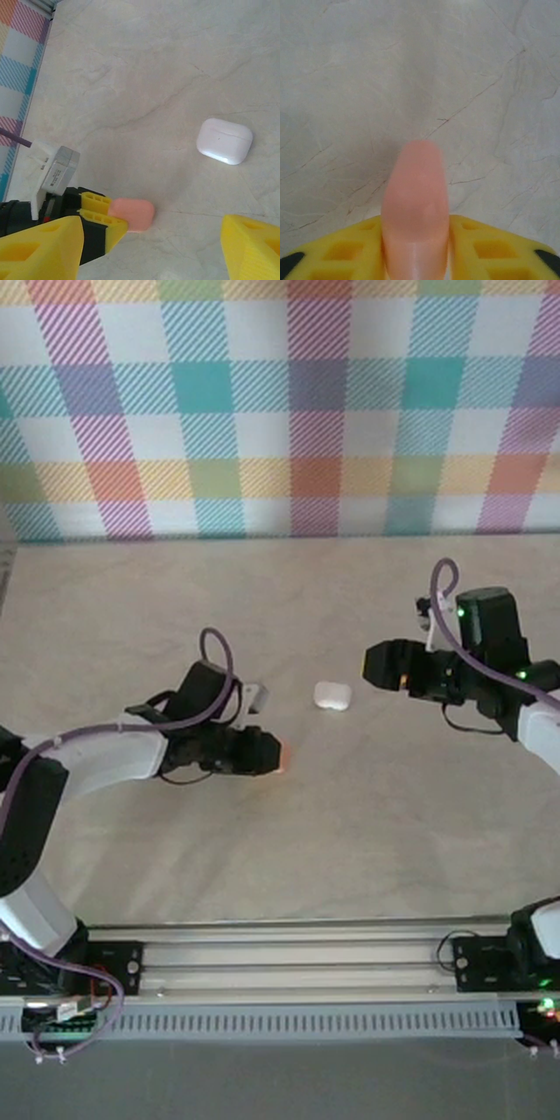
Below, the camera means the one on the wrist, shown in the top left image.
side offset from the fingertips to the glossy white charging case at pixel 225,140 ... 0.08 metres right
remaining gripper advance to the glossy white charging case at pixel 225,140 ... 0.16 metres
